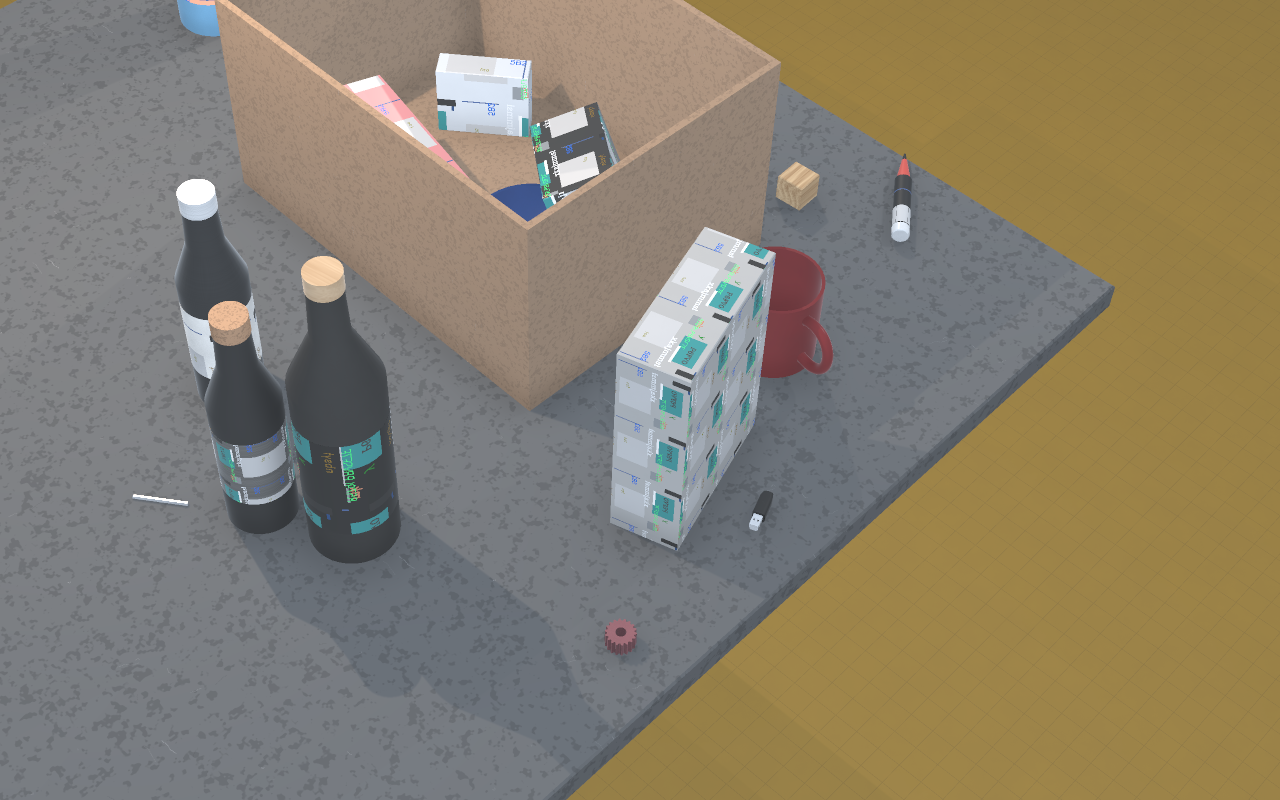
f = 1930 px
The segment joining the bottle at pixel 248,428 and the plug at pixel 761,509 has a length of 0.4 m.
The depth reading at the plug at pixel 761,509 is 1.6 m.
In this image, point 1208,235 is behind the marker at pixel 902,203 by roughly 0.9 m.
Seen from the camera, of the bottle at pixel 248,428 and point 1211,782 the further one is point 1211,782.
